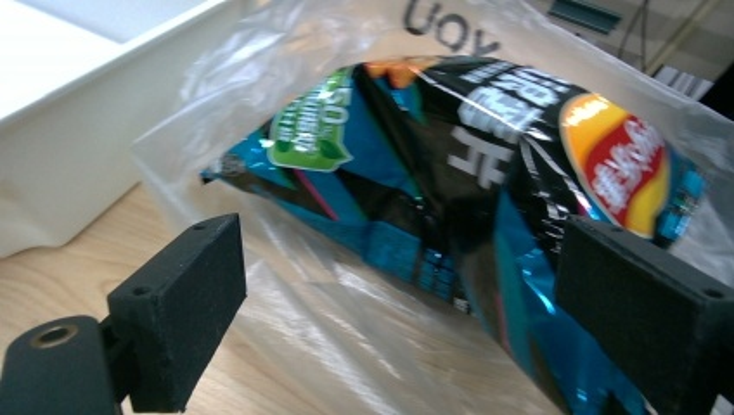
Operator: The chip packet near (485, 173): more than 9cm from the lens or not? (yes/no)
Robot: Yes
